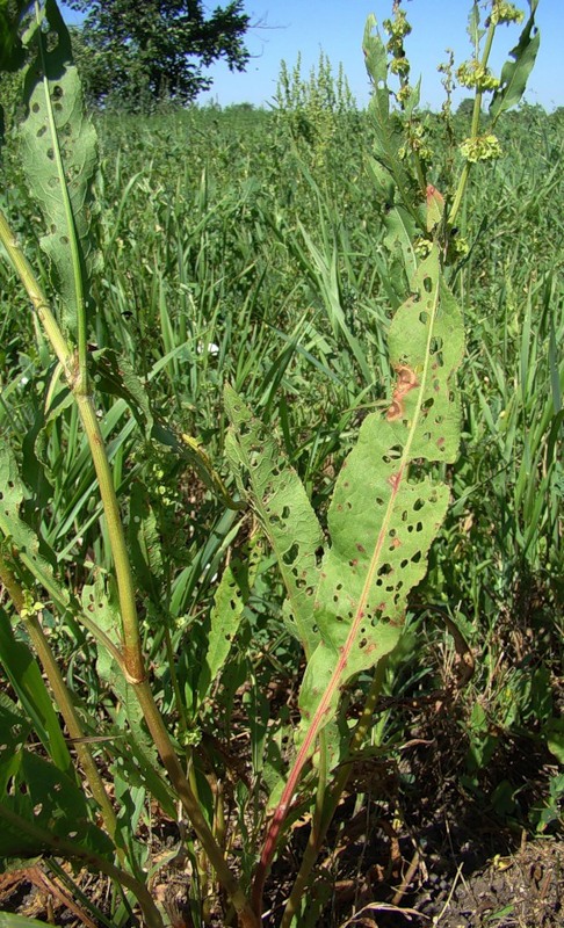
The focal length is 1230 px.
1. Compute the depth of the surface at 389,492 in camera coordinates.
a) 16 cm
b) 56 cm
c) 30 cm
b
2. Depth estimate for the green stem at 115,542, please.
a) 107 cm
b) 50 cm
b
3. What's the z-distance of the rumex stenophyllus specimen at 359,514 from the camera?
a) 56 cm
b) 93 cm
a
